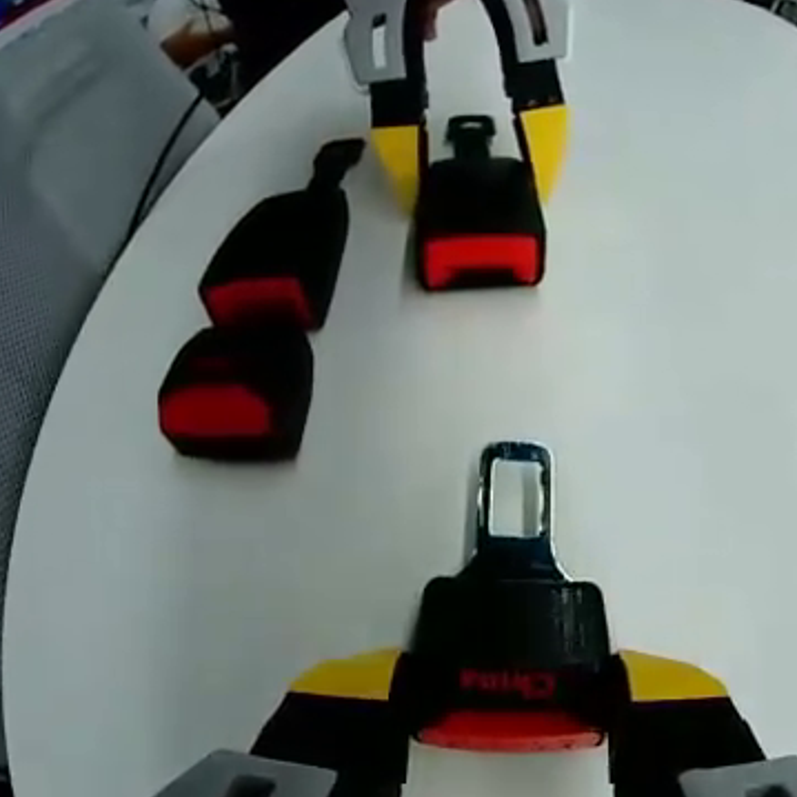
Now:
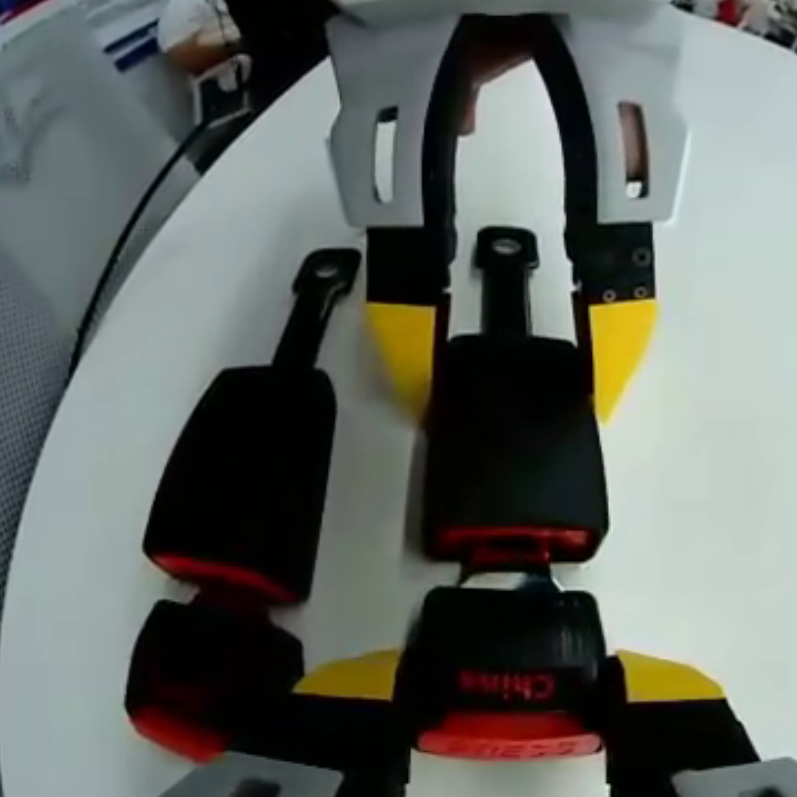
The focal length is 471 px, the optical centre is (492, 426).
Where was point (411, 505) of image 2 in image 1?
[406, 270]
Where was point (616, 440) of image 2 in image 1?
[562, 228]
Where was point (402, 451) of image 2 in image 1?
[400, 238]
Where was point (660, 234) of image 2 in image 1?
[601, 118]
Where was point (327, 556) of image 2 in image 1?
[341, 307]
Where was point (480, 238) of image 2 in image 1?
[451, 122]
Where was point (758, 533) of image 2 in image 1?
[689, 288]
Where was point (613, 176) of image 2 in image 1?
[524, 36]
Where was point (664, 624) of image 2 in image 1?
[613, 339]
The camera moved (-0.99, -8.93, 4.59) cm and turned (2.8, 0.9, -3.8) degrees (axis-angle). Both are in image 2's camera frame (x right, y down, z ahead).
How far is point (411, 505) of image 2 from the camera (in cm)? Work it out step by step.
Match in image 1: (406, 270)
Lens distortion: too large to triangulate
Depth by eye ≈ 15.7 cm
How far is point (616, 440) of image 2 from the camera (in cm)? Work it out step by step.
Match in image 1: (562, 228)
Lens distortion: too large to triangulate
Depth by eye ≈ 17.4 cm
